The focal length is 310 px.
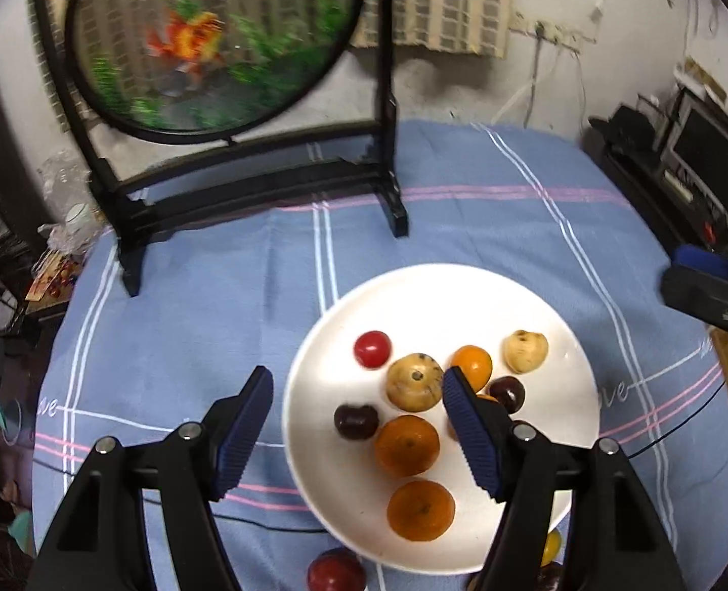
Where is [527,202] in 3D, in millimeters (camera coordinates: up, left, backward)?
(122, -220, -362)

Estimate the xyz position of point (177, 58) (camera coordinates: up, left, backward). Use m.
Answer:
(0.218, 0.171, -0.184)

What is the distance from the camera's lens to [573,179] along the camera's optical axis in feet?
1.30

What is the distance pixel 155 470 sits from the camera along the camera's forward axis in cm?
6.0

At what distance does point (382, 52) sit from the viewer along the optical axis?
233 millimetres

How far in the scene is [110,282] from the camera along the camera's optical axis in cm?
30.4

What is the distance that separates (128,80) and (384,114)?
0.892 feet

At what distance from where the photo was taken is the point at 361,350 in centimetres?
23.6

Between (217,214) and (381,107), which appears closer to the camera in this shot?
(381,107)

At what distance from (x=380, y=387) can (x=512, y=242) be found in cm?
22.7

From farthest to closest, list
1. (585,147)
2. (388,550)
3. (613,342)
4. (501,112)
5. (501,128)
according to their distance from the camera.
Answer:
(585,147), (501,112), (501,128), (613,342), (388,550)

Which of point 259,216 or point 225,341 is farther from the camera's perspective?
point 259,216

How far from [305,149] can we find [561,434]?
0.50 meters

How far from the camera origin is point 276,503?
18.7cm

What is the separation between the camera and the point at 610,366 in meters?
0.24

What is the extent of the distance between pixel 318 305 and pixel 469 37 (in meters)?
0.83

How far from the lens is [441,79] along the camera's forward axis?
796mm

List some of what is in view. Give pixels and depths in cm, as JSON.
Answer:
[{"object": "white plate", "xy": [437, 291], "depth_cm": 27.5}, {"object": "blue cloth", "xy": [204, 322], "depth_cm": 27.9}, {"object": "round screen", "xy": [204, 49], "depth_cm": 18.7}, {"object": "red tomato", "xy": [373, 350], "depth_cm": 23.5}]
